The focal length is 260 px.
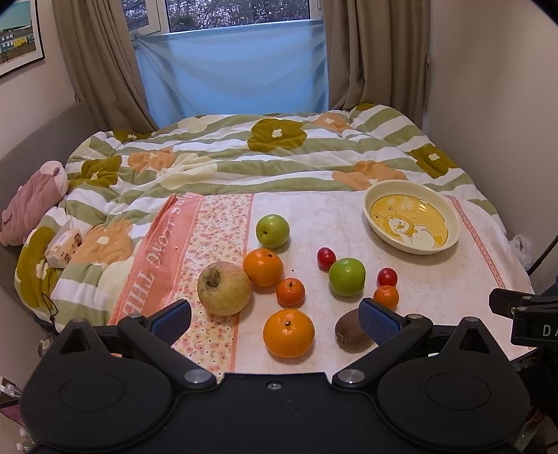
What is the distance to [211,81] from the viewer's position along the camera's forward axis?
134.3cm

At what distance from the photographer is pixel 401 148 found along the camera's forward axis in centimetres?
104.2

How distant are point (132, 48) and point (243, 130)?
0.92 metres

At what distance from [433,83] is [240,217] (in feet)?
4.79

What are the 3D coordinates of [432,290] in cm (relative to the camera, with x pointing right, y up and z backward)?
(24.6, -7.5, -34.8)

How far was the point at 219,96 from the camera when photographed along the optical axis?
1.41m

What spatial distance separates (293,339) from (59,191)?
1.05 meters

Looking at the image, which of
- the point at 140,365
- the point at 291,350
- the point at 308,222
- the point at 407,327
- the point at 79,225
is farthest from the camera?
the point at 79,225

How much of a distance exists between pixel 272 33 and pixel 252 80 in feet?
1.10

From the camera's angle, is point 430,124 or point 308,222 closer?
point 308,222

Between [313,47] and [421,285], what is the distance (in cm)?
150.5

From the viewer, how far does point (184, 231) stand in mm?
478

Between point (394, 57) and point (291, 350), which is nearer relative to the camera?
point (291, 350)

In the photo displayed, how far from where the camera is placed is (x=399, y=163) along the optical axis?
0.88 meters

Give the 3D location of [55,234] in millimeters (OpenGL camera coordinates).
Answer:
(-780, 29, -681)

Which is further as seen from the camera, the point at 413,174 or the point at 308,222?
the point at 413,174

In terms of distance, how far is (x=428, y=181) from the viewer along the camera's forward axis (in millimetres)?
826

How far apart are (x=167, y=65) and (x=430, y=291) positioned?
171.3cm

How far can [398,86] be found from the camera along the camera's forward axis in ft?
3.98

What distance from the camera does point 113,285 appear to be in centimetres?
60.3

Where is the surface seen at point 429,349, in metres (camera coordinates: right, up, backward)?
(0.063, -0.044, -0.086)

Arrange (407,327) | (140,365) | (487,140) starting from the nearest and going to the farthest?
(140,365), (407,327), (487,140)

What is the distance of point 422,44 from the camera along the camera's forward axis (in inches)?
38.58
